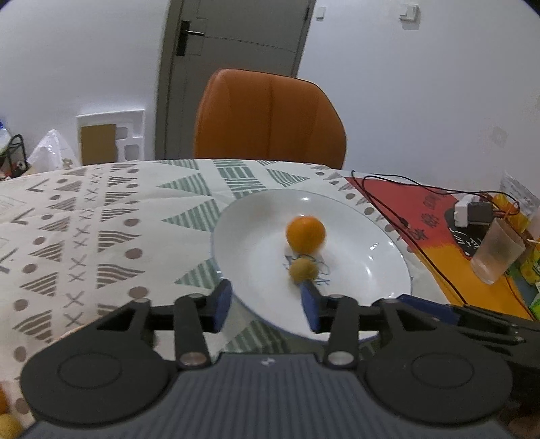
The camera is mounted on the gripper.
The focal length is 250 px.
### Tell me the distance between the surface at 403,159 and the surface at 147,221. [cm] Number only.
93.4

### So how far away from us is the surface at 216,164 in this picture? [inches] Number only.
16.2

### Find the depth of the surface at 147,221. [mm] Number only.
262

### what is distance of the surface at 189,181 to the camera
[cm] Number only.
35.2

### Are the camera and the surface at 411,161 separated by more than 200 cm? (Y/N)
N

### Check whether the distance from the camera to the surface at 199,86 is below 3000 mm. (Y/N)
Y

